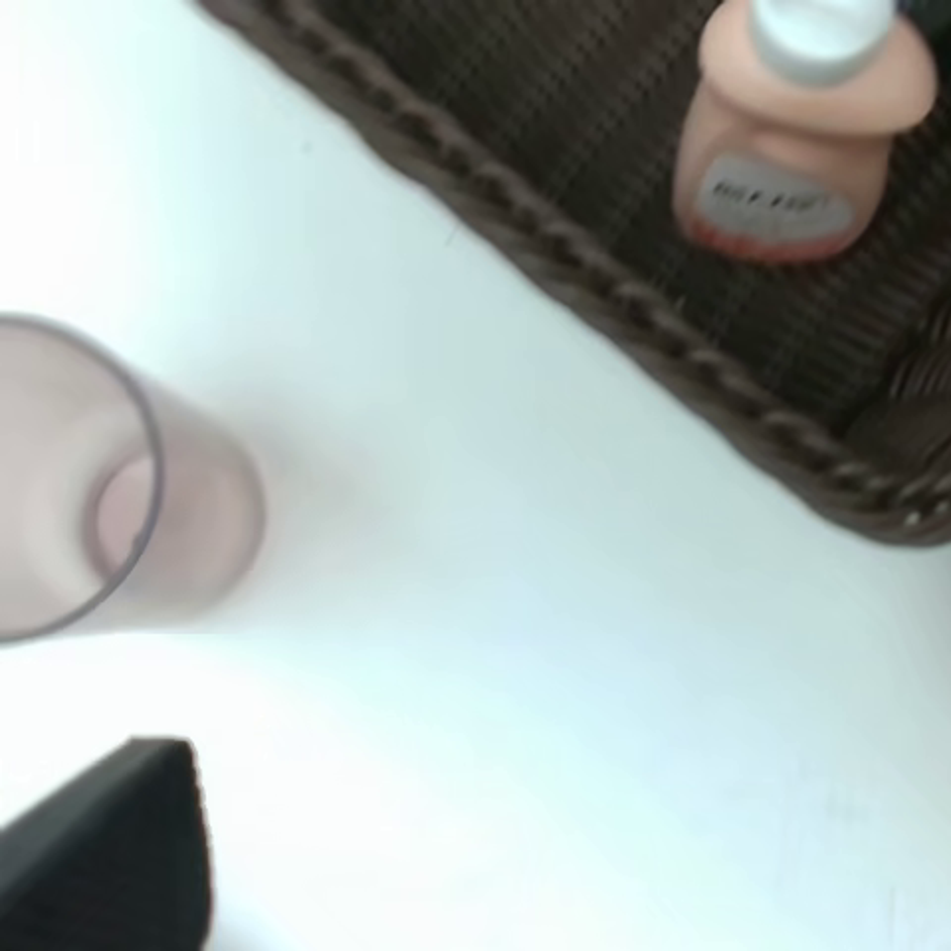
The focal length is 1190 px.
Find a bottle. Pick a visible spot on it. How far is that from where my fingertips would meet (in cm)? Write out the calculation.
Where the fingertips would meet: at (679, 790), depth ≈ 12.0 cm
Bottle: at (813, 84), depth ≈ 25.0 cm
Forward = object depth - fingertip depth = 25.0 - 12.0 = 13.0 cm
Right of the fingertips ≈ 3.3 cm
Down from the fingertips ≈ -11.4 cm
Distance = sqrt(forward^2 + right^2 + down^2) = sqrt(13.0^2 + 3.3^2 + (-11.4)^2) = 17.6 cm
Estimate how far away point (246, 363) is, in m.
0.34
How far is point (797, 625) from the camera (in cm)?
34.1
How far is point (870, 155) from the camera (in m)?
0.28
